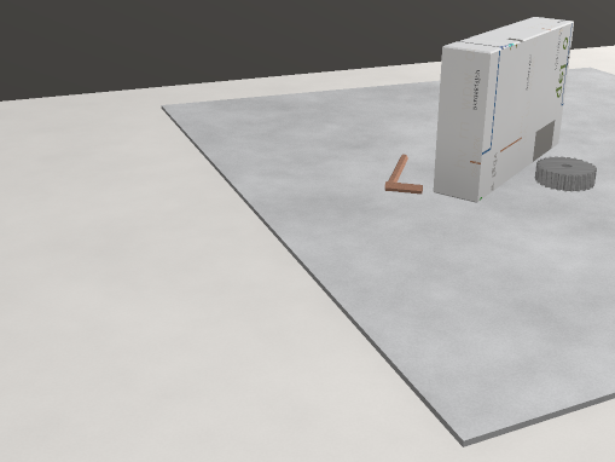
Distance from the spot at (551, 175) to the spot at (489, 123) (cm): 6.0 cm
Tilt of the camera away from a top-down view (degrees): 66°
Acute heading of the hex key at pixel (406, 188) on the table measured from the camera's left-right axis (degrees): 75°
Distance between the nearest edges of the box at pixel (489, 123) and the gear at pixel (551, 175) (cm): 1.0 cm
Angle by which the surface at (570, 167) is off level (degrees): 2°
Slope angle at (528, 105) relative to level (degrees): 90°
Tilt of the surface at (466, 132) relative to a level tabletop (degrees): 90°
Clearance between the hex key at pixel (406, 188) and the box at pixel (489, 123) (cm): 0.6 cm
